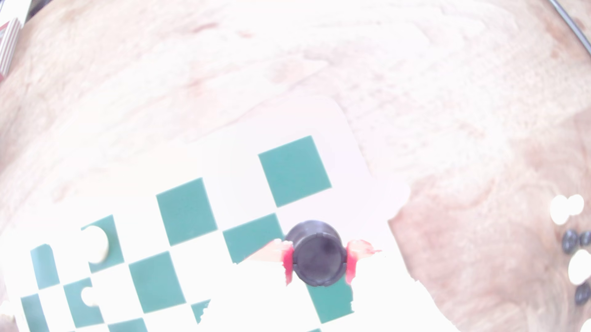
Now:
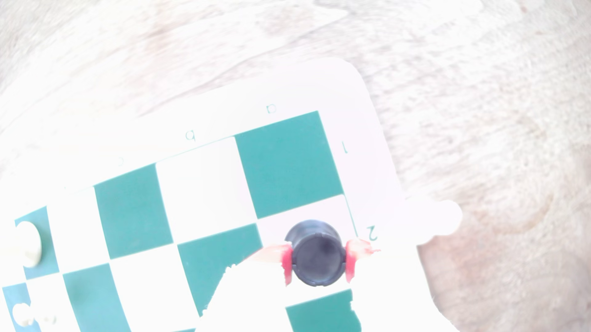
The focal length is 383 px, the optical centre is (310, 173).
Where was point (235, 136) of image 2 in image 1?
[258, 155]
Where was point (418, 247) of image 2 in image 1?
[389, 222]
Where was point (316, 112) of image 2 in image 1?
[310, 136]
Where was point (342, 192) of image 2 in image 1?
[331, 186]
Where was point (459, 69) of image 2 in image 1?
[411, 95]
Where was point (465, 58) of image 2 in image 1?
[416, 86]
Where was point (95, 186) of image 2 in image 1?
[157, 195]
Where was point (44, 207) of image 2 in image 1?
[111, 216]
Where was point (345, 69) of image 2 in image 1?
[329, 104]
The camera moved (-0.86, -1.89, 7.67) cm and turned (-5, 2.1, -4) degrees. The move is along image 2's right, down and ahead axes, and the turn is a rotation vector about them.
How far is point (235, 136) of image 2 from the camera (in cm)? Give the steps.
Match in image 1: (258, 155)
Lens distortion: small
Without the rotation = (258, 155) rotated by (5, -2.1, 4) degrees = (246, 117)
Parallax in y = 117 - 136 = -19 px
Pixels from centre = 117 - 173 = -56 px
Depth = (focal length * move down - pixels from centre * move ahead) / parallax = (383 * (-1.89) - (-56) * 7.67) / (-19) = (-723.87 - (-429.52)) / (-19) = -294.35 / (-19) = 15.5 cm
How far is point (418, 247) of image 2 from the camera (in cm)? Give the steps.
Match in image 1: (389, 222)
Lens distortion: too large to triangulate
Depth by eye: about 15.2 cm
